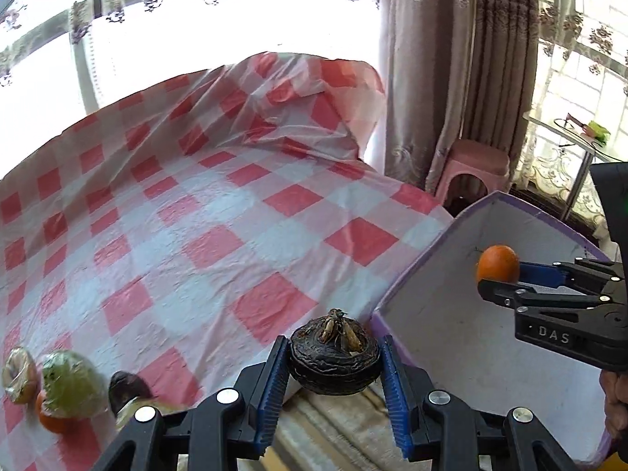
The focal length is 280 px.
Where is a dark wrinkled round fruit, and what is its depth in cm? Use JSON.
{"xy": [333, 360], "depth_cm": 10.3}
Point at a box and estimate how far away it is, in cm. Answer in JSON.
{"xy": [425, 255], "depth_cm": 26.2}
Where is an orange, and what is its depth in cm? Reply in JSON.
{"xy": [498, 264], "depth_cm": 20.1}
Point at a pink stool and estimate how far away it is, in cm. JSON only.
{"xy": [476, 168], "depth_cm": 100.4}
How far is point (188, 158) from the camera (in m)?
0.460
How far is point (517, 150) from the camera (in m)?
1.190
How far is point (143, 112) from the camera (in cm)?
42.2
